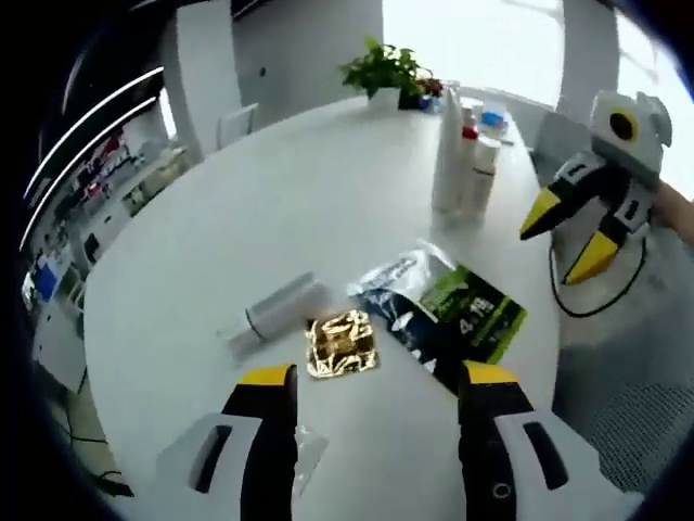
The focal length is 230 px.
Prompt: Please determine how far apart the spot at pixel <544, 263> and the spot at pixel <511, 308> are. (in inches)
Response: 4.3

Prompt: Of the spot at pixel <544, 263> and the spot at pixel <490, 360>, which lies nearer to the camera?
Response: spot at pixel <490, 360>

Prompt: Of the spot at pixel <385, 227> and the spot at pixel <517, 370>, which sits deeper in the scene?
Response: spot at pixel <385, 227>

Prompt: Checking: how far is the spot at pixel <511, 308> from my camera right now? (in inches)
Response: 8.0

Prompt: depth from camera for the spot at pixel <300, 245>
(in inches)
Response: 11.4

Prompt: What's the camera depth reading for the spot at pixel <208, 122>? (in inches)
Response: 64.5

